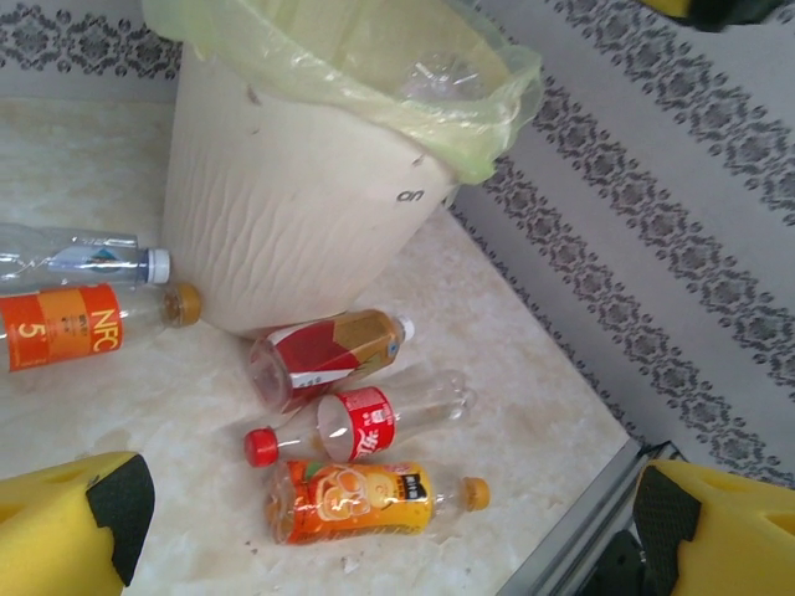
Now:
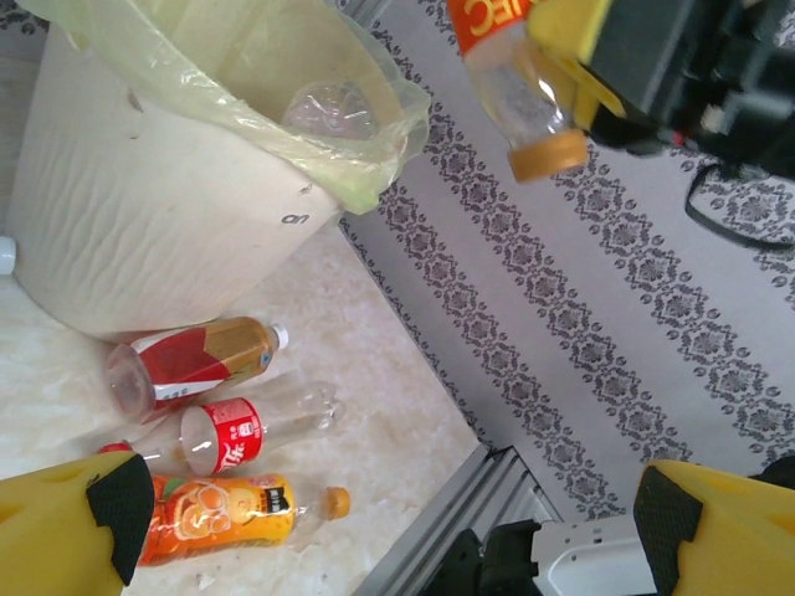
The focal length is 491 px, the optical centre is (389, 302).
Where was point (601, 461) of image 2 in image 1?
[788, 457]
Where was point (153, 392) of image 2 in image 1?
[290, 381]
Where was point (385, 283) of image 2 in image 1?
[509, 274]
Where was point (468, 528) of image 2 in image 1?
[625, 529]
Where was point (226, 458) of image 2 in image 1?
[361, 445]
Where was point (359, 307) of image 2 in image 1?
[484, 298]
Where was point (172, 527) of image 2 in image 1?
[314, 507]
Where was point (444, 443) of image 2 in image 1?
[588, 437]
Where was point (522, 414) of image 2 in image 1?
[678, 404]
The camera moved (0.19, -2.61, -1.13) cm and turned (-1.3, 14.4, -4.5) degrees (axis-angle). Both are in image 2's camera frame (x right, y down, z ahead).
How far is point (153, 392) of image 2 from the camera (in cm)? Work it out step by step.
Same point in image 1: (290, 381)
Lens distortion: small
With the camera's turn undone = (290, 381) rotated by (1.3, -14.4, 4.5) degrees = (146, 362)
Parallax in y = 362 - 392 = -30 px
Pixels from centre = 362 - 302 = 60 px
Depth = (focal length × move down - pixels from centre × move ahead) / parallax = (491 × (-2.61) - 60 × (-1.13)) / (-30) = (-1281.51 - (-67.8)) / (-30) = -1213.71 / (-30) = 40.5 cm
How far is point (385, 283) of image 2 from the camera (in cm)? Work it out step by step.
Same point in image 1: (509, 274)
Lens distortion: small
With the camera's turn undone = (509, 274) rotated by (1.3, -14.4, 4.5) degrees = (386, 268)
Parallax in y = 268 - 283 = -15 px
Pixels from centre = 268 - 302 = -34 px
Depth = (focal length × move down - pixels from centre × move ahead) / parallax = (491 × (-2.61) - (-34) × (-1.13)) / (-15) = (-1281.51 - 38.42) / (-15) = -1319.93 / (-15) = 88.0 cm
